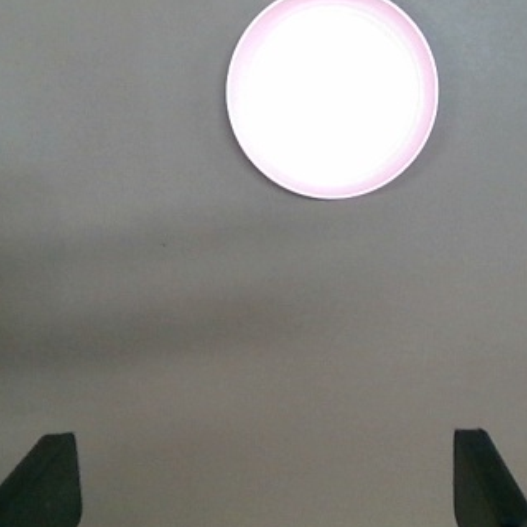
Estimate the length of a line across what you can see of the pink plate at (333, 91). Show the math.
Real size: about 19.5 cm
Edges: (226, 92), (437, 92)
Apparent size = 437 - 226 = 211 px
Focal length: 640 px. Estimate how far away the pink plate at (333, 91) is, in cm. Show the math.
Distance = focal length * real size / apparent size = 640 * 19.5 / 211 = 59.1 cm
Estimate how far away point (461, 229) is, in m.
0.631
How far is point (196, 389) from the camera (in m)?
0.658
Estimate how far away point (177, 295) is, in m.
0.644
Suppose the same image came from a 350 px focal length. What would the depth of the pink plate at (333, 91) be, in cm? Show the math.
Distance = focal length * real size / apparent size = 350 * 19.5 / 211 = 32.3 cm
